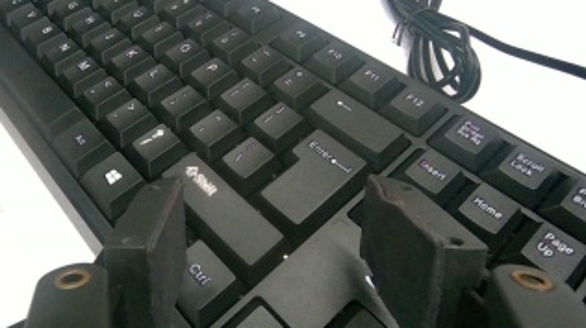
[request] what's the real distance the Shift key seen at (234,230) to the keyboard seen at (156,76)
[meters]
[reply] Somewhere around 0.08 m.
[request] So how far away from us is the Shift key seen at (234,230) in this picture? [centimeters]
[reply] 12 cm or so.
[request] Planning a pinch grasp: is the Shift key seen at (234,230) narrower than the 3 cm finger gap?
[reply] Yes
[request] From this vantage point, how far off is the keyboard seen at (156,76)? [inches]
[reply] I'd say 6 in.
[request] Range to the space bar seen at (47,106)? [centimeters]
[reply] 16 cm or so.
